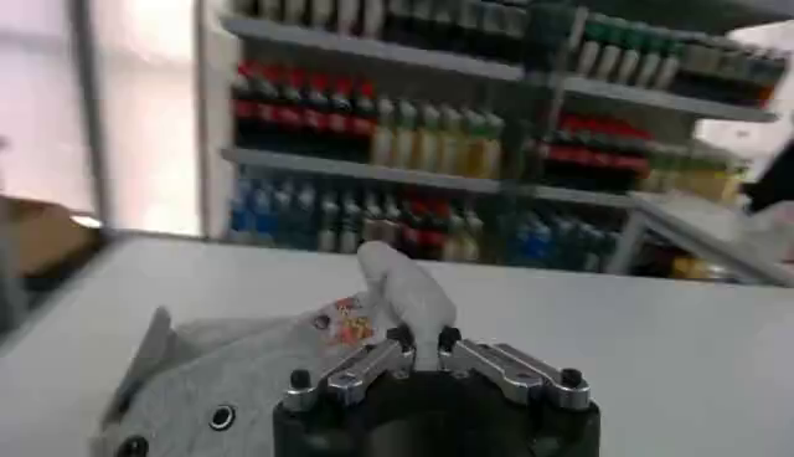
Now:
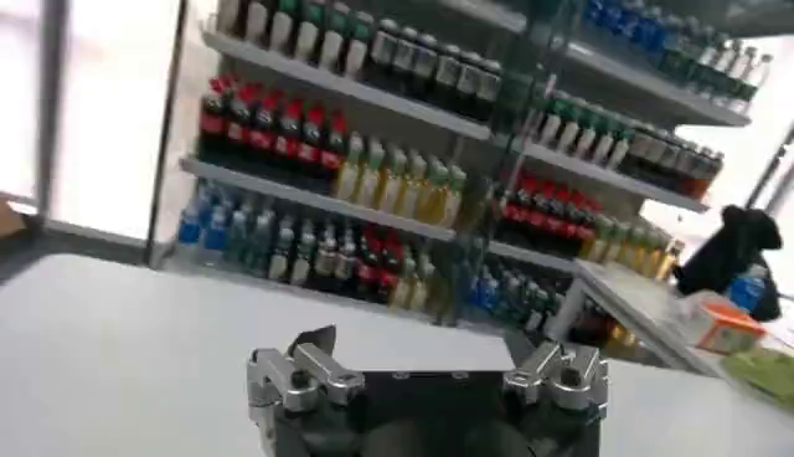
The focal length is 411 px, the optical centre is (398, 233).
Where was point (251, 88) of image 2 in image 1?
[275, 67]
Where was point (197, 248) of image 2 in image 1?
[250, 236]
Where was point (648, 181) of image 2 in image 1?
[703, 98]
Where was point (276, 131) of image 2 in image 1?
[305, 106]
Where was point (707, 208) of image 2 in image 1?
[774, 116]
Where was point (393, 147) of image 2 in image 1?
[424, 103]
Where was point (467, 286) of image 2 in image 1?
[516, 236]
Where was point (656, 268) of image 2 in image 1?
[721, 191]
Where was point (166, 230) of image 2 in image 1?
[218, 222]
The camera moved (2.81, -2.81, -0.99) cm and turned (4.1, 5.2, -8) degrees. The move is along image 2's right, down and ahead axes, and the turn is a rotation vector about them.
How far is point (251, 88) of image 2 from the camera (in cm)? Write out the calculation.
Same point in image 1: (275, 67)
Lens distortion: small
Corrected for the turn = (275, 67) rotated by (-4.1, -5.2, 8) degrees = (260, 78)
Parallax in y = 78 - 88 = -10 px
Pixels from centre = 78 - 233 = -155 px
Depth = (focal length * move down - pixels from centre * move ahead) / parallax = (411 * (-2.81) - (-155) * (-0.99)) / (-10) = (-1154.91 - 153.45) / (-10) = -1308.36 / (-10) = 130.8 cm
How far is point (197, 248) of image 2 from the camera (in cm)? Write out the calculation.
Same point in image 1: (250, 236)
Lens distortion: small
Corrected for the turn = (250, 236) rotated by (-4.1, -5.2, 8) degrees = (205, 242)
Parallax in x = 205 - 197 = 8 px, too small to triangulate
Depth by eye: about 127.9 cm
